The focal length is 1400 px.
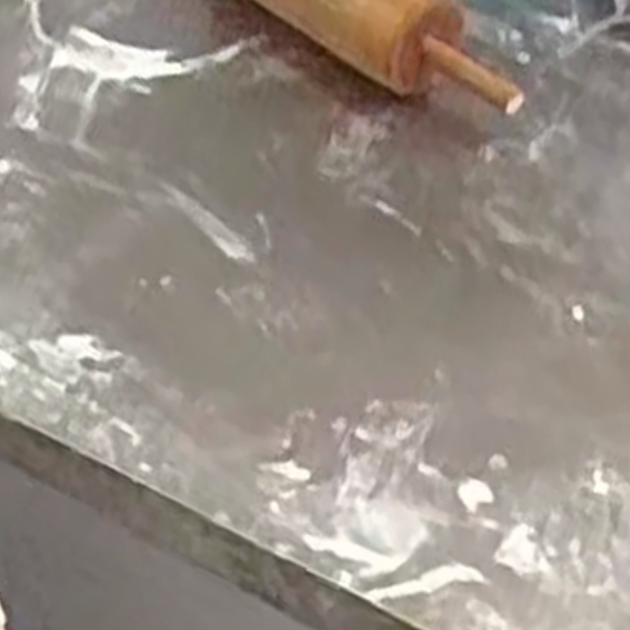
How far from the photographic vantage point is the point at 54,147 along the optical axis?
1.109 meters

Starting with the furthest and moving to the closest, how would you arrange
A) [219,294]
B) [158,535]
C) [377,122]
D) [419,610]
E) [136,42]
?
[136,42]
[377,122]
[219,294]
[158,535]
[419,610]

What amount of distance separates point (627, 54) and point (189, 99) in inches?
14.74

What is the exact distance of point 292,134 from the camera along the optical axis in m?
1.114

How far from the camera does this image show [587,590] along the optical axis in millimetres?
792

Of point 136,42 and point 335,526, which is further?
point 136,42

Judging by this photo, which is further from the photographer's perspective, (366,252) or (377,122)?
(377,122)

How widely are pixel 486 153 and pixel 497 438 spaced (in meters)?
0.290

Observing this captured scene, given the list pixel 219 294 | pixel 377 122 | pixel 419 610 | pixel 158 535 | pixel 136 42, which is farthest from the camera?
pixel 136 42

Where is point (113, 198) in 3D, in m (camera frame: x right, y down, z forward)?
(-0.150, -0.087, 1.052)

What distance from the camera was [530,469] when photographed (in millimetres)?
852

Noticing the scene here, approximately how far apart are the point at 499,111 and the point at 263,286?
24.9cm

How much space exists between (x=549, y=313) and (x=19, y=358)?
0.358 m

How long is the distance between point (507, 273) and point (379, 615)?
28.7 cm

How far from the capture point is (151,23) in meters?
1.219

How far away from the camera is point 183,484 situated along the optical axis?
859mm

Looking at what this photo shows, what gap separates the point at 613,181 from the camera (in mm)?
1064

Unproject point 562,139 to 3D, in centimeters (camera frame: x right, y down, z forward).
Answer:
(19.4, -13.7, 109.0)

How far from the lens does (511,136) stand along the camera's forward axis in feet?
3.551

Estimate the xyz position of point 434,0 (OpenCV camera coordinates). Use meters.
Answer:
(0.095, -0.249, 1.101)

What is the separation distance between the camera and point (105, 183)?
1064 millimetres

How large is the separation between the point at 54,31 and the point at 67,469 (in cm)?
48.7

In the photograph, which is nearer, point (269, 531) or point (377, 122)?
point (269, 531)
